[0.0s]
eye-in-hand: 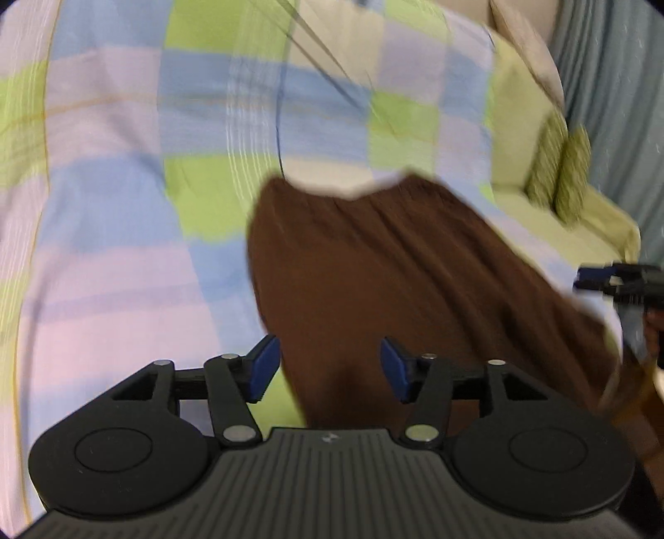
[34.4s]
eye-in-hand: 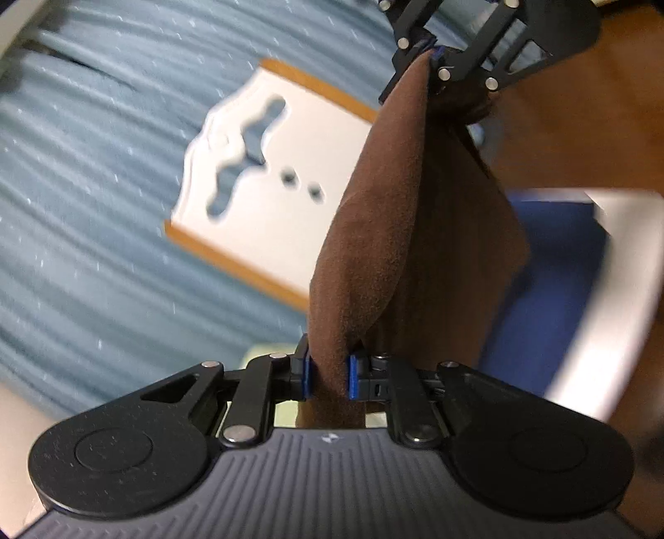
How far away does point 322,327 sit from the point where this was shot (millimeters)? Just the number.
116
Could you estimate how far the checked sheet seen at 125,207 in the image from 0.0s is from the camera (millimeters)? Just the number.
270
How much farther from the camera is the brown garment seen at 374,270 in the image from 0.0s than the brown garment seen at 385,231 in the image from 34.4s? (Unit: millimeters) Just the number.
169
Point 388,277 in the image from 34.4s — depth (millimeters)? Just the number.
116
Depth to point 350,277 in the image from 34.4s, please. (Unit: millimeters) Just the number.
115
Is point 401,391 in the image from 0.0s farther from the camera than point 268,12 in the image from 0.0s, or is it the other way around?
point 268,12 in the image from 0.0s
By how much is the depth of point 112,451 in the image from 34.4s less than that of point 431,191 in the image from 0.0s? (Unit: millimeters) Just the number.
415
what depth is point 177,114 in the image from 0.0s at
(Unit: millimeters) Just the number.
298
